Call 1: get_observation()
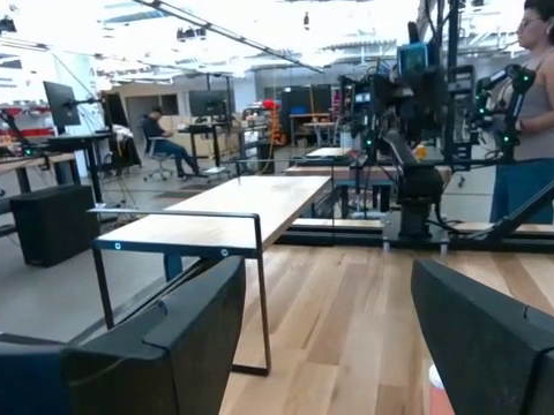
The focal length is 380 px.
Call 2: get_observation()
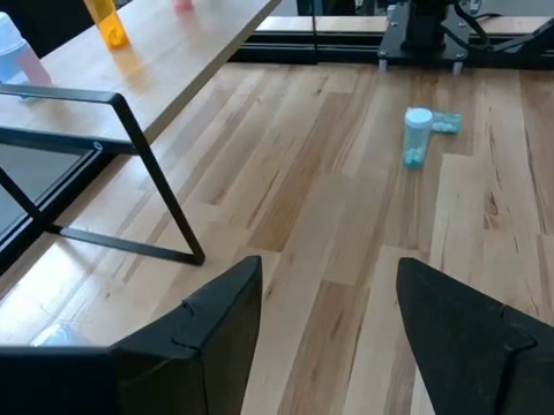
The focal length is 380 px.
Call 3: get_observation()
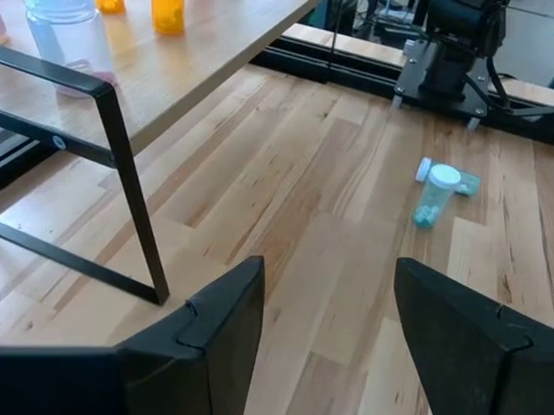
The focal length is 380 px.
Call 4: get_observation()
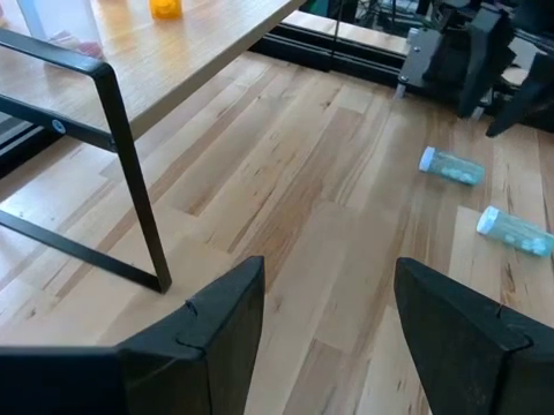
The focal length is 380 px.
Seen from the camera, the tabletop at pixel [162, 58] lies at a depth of 0.24 m.
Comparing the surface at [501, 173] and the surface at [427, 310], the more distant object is the surface at [501, 173].
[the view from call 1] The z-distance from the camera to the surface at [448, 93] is 0.53 m.
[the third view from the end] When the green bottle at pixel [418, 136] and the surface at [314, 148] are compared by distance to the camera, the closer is the green bottle at pixel [418, 136].
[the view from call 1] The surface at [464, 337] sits 0.08 m from the camera.
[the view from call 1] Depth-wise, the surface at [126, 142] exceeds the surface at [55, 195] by 1.03 m.
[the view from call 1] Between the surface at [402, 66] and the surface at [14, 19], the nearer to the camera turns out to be the surface at [402, 66].
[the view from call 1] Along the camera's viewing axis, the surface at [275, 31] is 3.93 m out.
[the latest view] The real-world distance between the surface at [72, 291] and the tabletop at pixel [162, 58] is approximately 0.18 m.
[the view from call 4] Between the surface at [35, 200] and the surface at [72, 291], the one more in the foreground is the surface at [72, 291].
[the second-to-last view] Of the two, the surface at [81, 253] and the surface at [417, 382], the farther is the surface at [81, 253].
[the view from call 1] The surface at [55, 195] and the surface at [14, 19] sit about 2.11 m from each other.
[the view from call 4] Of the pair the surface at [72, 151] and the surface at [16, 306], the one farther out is the surface at [72, 151].
